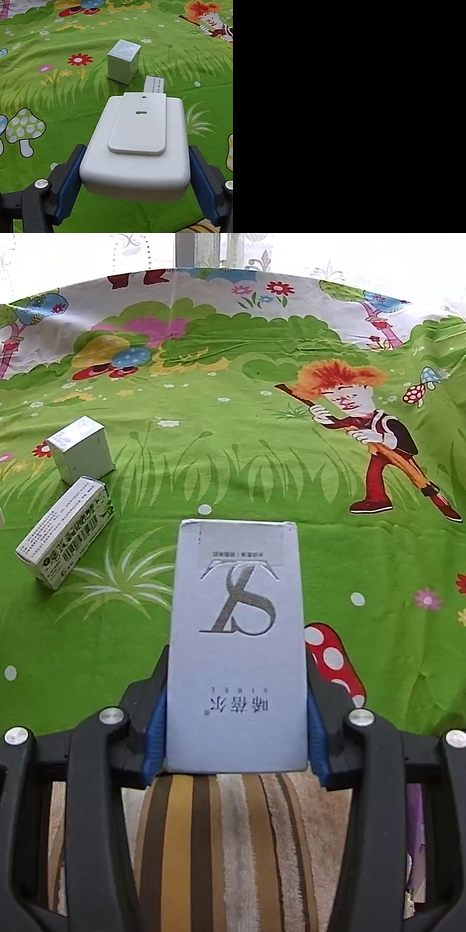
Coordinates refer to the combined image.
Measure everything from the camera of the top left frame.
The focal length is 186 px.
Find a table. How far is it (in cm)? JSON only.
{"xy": [25, 77], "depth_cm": 25.1}
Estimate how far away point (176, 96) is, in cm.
25.7
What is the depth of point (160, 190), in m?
0.08
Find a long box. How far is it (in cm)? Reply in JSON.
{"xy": [154, 85], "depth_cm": 22.1}
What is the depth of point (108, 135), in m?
0.10
